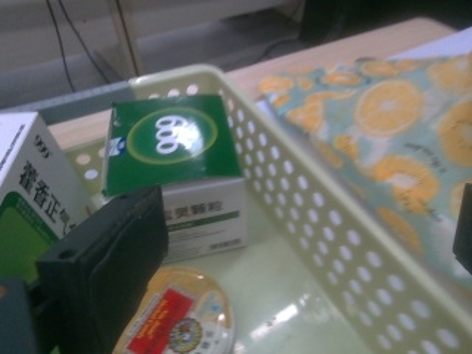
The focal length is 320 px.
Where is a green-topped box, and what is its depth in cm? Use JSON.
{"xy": [170, 149], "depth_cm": 18.6}
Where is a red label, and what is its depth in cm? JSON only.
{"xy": [170, 311], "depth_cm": 17.8}
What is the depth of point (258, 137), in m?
0.222
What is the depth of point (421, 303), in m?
0.146
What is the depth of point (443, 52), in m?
0.475
